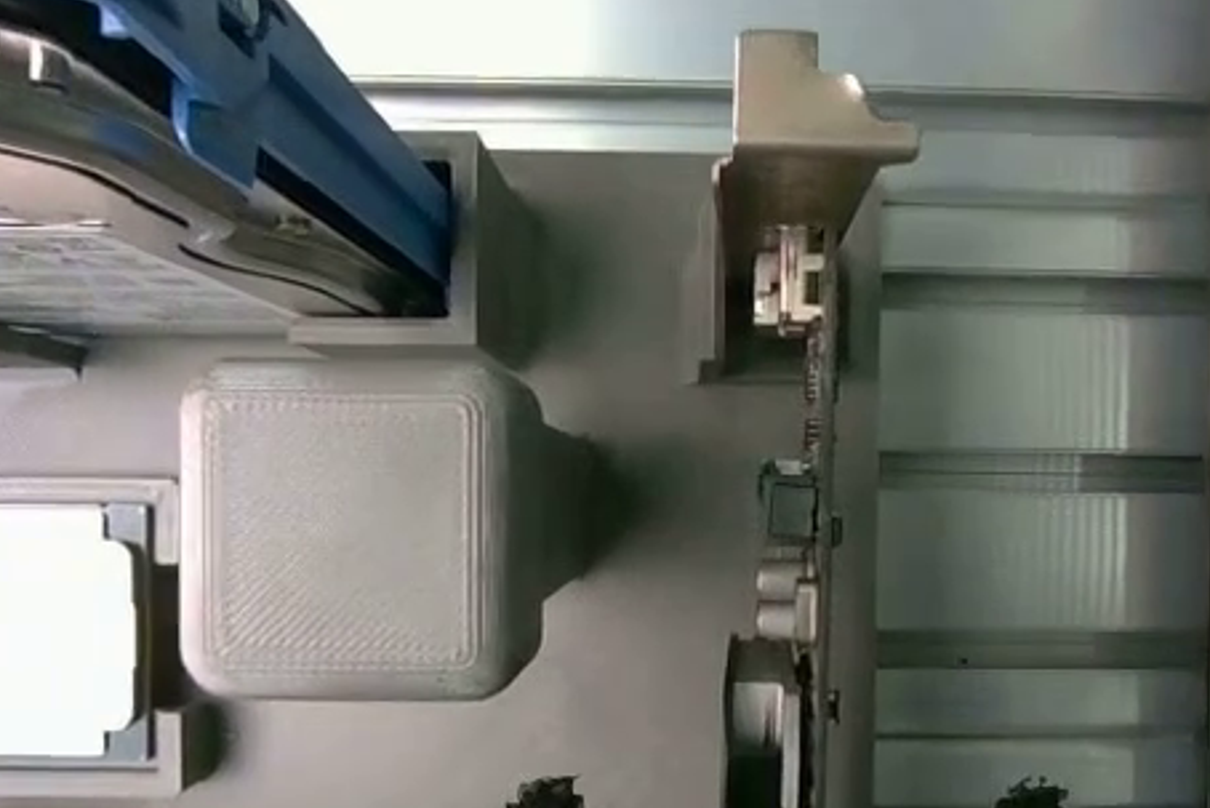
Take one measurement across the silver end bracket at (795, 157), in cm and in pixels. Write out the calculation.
Physical size: about 1.9 cm
Opposite edges: (731, 157), (915, 157)
Size in pixels = 915 - 731 = 184 px
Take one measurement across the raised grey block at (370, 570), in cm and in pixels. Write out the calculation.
Physical size: about 2.8 cm
Opposite edges: (370, 355), (370, 699)
Size in pixels = 699 - 355 = 344 px
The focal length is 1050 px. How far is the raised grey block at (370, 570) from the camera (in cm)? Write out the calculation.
Depth = focal length * physical size / size in pixels = 1050 * 2.8 / 344 = 8.5 cm
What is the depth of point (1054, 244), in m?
0.232
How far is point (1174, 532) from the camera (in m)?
0.233
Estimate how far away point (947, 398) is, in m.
0.233
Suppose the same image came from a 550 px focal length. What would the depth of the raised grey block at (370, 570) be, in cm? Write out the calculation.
Depth = focal length * physical size / size in pixels = 550 * 2.8 / 344 = 4.5 cm
